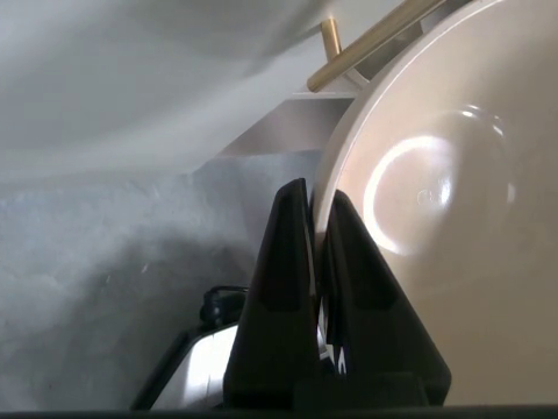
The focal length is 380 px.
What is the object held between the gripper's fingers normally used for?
It is normally used for holding or serving food.
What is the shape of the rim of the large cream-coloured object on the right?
The rim is curved, as if it were part of a circle.
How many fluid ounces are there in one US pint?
There are 16 US fluid ounces in one US pint.
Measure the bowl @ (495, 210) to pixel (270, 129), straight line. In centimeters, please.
56.4
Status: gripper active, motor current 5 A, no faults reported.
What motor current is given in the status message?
5 A
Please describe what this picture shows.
The picture shows two black gripper fingers holding the edge of a glossy cream bowl, with a grey floor, a smooth white surface and a brass-coloured bar in the background.
